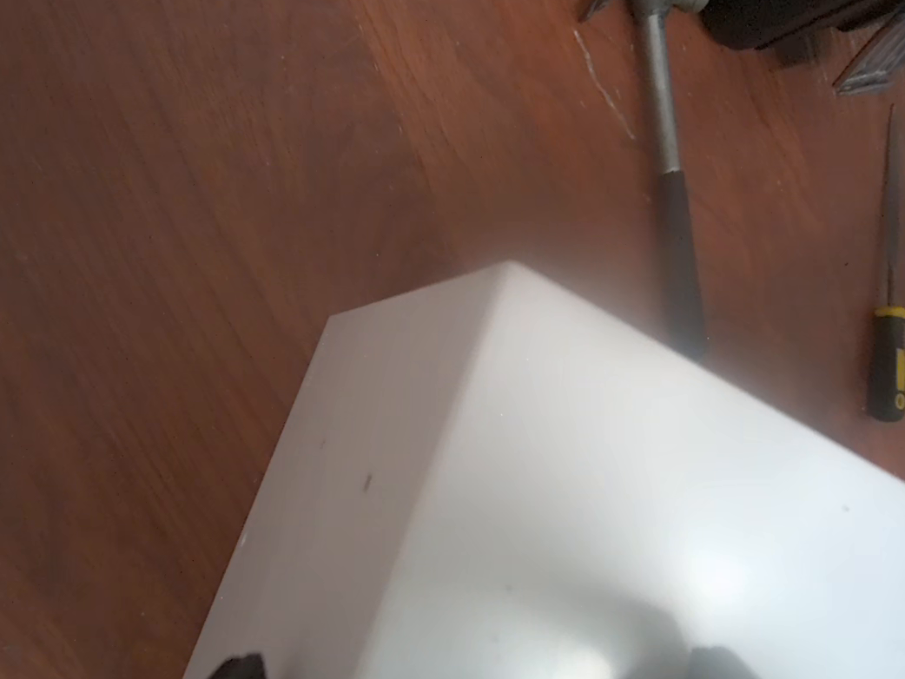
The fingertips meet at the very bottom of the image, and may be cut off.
| jaw tip to the yellow-handled screwdriver at pixel [888, 365] distance | 12.9 inches |
| planar TCP move to the hammer at pixel [667, 148] | right by 3.4 inches, up by 1.5 inches |
| the hammer at pixel [667, 148] forward offset from the gripper tips along the approach axis | 8.5 inches |
